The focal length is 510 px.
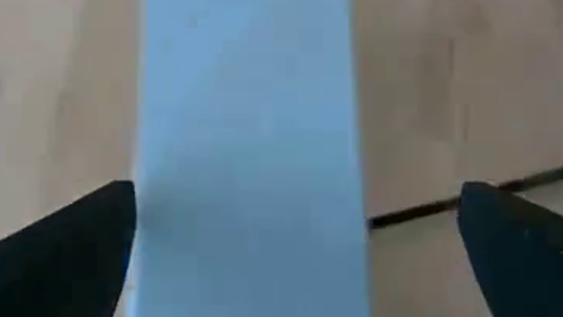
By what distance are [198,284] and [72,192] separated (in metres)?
0.148

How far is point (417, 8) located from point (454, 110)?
5.2 cm

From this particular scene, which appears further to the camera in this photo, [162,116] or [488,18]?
[488,18]

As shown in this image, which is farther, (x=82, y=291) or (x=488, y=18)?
(x=488, y=18)

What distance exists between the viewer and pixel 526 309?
0.292 ft

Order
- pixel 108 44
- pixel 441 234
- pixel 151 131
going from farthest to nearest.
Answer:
pixel 108 44
pixel 441 234
pixel 151 131

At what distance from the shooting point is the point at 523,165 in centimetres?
20.9

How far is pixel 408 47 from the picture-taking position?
0.754ft

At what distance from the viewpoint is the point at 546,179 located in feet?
0.676

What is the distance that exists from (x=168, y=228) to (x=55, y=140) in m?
0.158

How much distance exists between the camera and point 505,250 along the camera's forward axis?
0.093 meters

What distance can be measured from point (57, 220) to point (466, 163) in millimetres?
172

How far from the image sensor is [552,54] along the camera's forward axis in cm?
21.9

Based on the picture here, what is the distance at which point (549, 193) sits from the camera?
205 millimetres

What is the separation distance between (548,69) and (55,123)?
0.228 m

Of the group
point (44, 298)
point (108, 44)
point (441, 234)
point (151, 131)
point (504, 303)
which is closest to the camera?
point (44, 298)

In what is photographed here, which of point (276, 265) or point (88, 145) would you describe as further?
point (88, 145)

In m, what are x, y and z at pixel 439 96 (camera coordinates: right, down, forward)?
(0.068, -0.027, 0.222)

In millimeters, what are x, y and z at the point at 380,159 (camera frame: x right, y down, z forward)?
(41, 0, 219)

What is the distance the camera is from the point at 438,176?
0.699 feet

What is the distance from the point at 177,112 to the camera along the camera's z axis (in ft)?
0.393

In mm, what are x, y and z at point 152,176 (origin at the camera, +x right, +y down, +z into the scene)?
(-30, 4, 117)

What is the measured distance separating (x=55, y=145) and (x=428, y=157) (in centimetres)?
17.5
